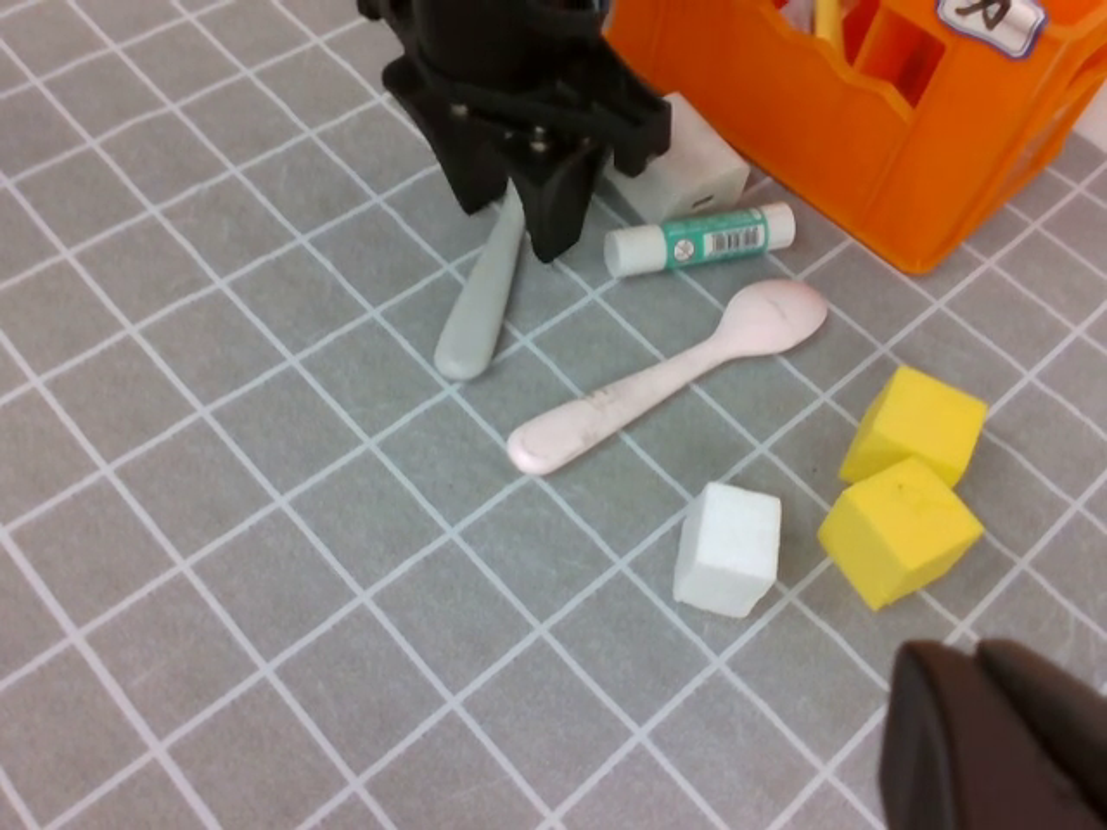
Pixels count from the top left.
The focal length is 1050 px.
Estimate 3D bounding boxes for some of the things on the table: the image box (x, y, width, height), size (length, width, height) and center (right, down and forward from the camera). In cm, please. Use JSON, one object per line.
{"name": "white block", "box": [673, 484, 109, 133], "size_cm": [3.4, 3.1, 3.8], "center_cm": [5.9, 5.1, 37.1]}
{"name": "glue stick", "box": [604, 202, 192, 76], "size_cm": [8.7, 1.9, 2.1], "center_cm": [6.4, -7.2, 46.0]}

